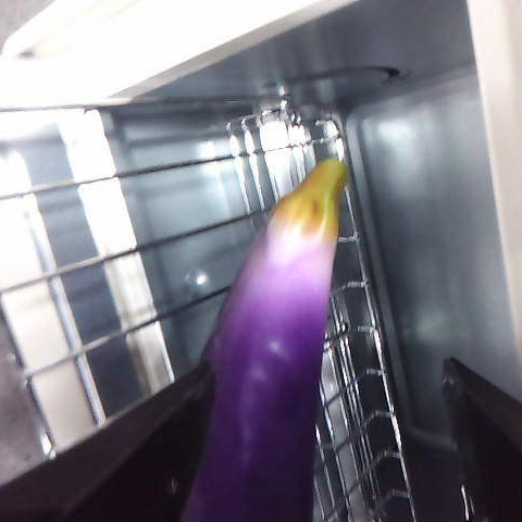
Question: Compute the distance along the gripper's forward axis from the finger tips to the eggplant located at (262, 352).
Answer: 0.7 cm

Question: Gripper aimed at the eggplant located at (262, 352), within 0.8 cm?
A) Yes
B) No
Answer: B

